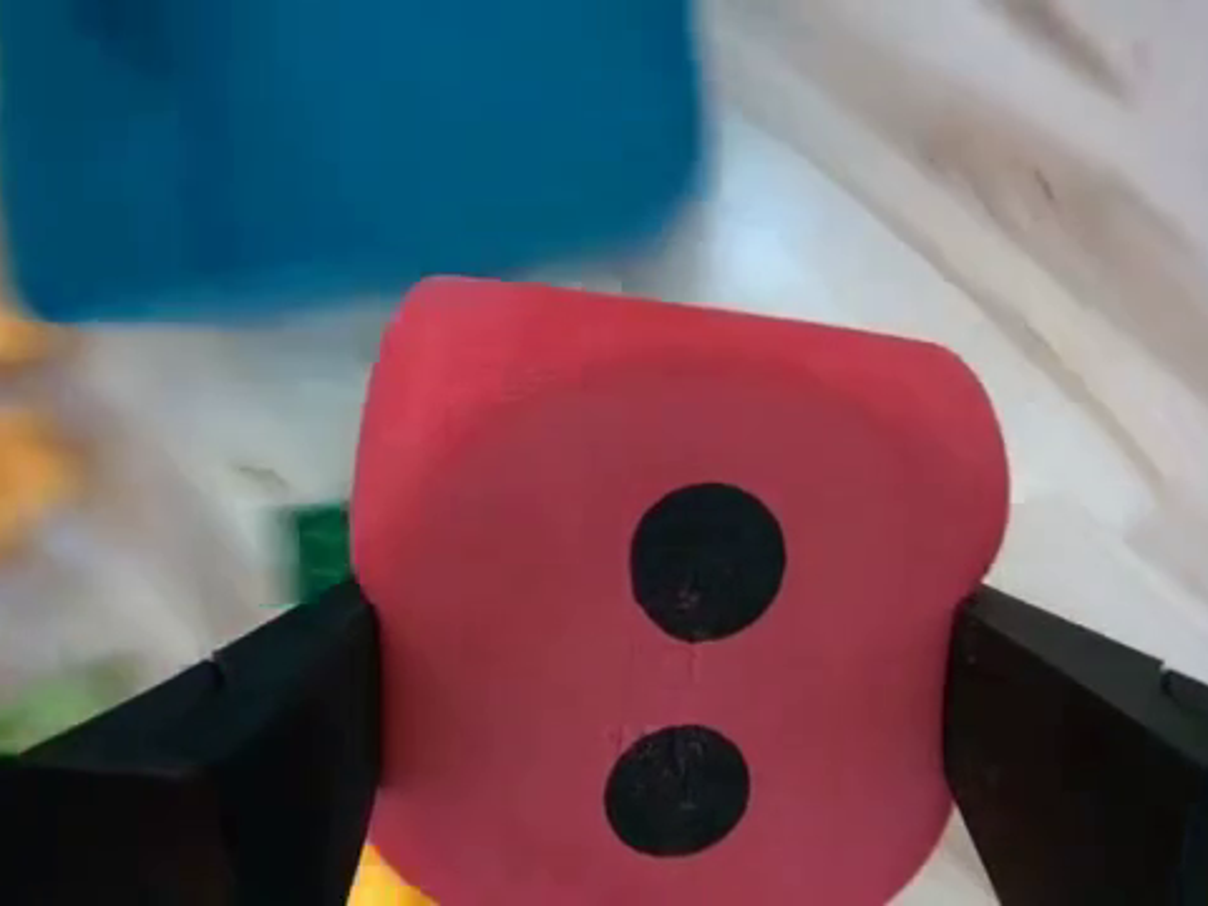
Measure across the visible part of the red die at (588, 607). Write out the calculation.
Physical size ≈ 6.6 cm
Edges: (361, 578), (945, 654)
Size in the image = √((945 - 361)² + (654 - 578)²) = 589 px
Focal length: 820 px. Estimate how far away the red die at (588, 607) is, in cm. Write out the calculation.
Depth = focal length · physical size / size in the image = 820 · 6.6 / 589 = 9.2 cm
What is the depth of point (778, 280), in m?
0.246
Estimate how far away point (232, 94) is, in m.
0.275
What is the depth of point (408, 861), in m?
0.092
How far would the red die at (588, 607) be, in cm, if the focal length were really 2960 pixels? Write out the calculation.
Depth = focal length · physical size / size in the image = 2960 · 6.6 / 589 = 33.2 cm
